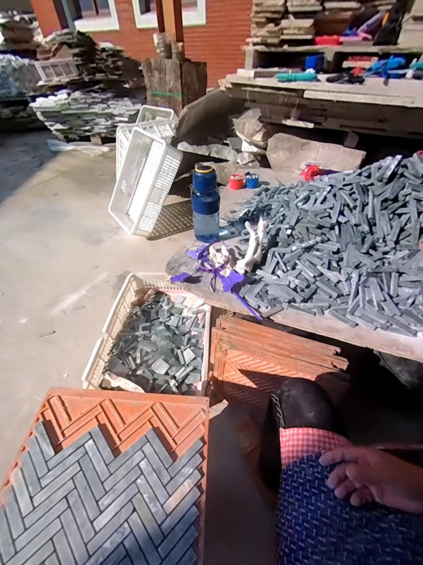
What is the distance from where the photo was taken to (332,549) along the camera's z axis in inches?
12.27

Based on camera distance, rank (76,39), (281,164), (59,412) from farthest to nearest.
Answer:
(76,39)
(281,164)
(59,412)

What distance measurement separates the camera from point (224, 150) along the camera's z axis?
52.94 inches

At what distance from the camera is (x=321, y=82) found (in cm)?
85.6

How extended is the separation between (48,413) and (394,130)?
149.3 cm

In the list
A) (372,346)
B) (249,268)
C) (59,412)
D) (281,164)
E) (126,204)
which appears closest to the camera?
(59,412)

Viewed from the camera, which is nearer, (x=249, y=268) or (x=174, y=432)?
(x=174, y=432)

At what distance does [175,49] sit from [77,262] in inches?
63.46

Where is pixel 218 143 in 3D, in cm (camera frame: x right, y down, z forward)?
(3.8, -78.8, 135.4)

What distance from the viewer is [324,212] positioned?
638 millimetres

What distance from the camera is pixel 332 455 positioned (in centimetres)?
38.7

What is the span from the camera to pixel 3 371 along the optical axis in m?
0.96

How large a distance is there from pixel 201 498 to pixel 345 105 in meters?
1.27

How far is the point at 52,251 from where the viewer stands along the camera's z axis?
137.4cm

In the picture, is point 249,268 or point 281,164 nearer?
point 249,268

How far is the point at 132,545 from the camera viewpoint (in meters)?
0.32

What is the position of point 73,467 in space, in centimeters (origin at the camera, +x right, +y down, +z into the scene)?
(-21.2, 28.3, 36.5)

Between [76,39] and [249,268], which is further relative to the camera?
[76,39]

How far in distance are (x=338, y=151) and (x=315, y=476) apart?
4.388 feet

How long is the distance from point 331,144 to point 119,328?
1.33 m

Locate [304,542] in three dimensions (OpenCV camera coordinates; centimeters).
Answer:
(13.2, 36.9, 33.7)

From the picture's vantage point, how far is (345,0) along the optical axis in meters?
0.71

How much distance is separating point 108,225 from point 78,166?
1088 millimetres
